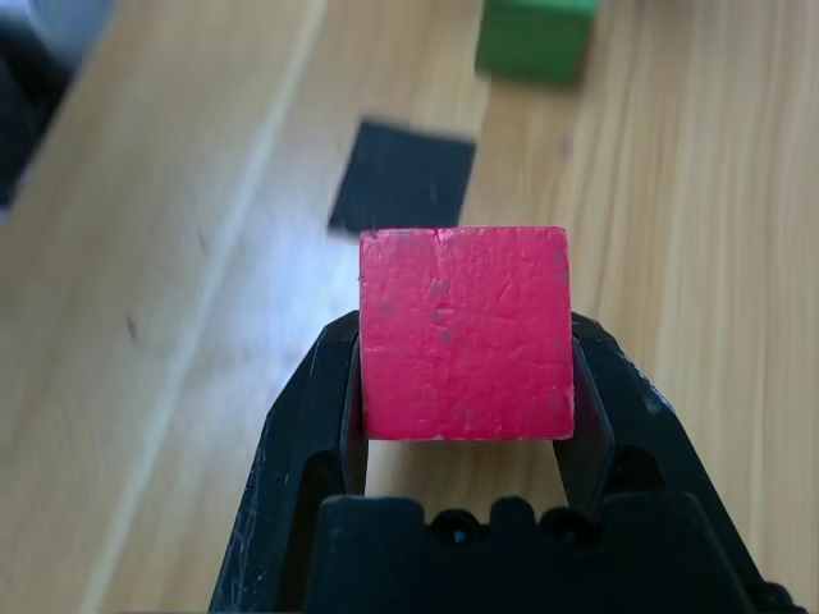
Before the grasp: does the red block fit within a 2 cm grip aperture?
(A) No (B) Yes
(A)
